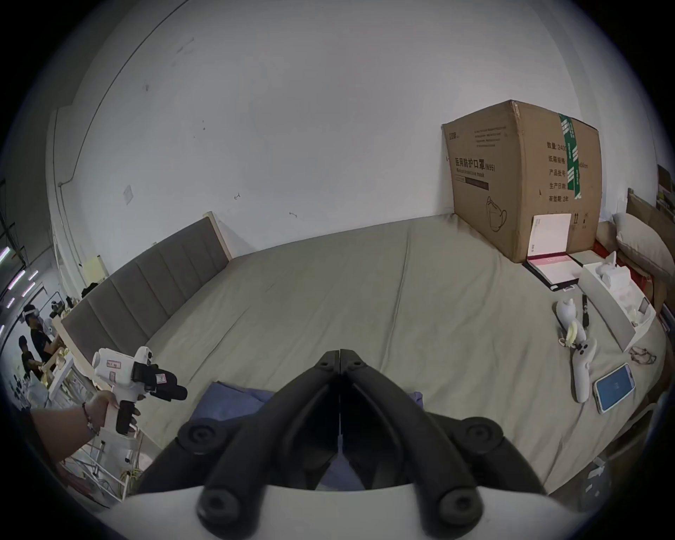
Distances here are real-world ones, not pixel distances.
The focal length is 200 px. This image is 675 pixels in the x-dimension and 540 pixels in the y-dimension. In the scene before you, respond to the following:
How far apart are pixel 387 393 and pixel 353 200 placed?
3.543 ft

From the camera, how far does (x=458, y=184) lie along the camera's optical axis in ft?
2.700

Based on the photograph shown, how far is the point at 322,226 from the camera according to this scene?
1157 millimetres

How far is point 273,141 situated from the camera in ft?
3.049

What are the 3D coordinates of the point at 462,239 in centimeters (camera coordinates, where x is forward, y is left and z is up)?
(68.9, -49.5, 12.1)

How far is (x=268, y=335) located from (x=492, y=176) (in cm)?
88.5

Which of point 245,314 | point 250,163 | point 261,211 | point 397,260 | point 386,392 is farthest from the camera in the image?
point 261,211

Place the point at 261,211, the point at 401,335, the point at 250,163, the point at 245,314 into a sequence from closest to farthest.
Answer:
the point at 401,335 → the point at 245,314 → the point at 250,163 → the point at 261,211

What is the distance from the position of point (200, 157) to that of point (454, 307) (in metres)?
1.573

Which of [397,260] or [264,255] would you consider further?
[264,255]

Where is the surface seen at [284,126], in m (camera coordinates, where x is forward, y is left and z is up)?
(0.882, 0.286, 0.782)

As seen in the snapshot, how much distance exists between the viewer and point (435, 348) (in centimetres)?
34.2

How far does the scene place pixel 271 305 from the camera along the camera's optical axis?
63.2 cm

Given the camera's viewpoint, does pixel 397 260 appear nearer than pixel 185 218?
Yes

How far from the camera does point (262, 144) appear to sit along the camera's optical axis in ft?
3.097

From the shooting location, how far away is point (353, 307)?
0.520 m

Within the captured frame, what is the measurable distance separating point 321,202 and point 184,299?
3.117 ft

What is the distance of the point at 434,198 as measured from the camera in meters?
0.976

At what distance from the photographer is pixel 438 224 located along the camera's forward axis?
88.5 cm

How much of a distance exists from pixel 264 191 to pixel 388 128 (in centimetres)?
78.2

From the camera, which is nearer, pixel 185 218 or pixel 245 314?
pixel 245 314

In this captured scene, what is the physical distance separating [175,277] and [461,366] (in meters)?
1.241

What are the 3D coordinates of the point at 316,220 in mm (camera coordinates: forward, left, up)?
(1144, 123, 292)
